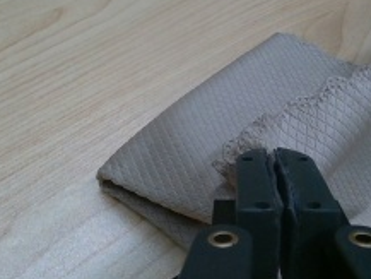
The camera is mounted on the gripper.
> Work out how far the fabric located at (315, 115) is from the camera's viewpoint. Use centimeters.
Estimated at 11.0 centimeters.
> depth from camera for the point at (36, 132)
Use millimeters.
Approximately 169 millimeters.
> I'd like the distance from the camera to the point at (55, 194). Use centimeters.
The camera is 15.3 centimeters from the point at (55, 194).
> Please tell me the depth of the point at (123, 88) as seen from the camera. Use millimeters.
It's about 188 millimeters away.
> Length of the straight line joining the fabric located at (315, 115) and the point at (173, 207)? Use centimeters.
Straight line: 5.5 centimeters.
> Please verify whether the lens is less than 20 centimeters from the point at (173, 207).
yes
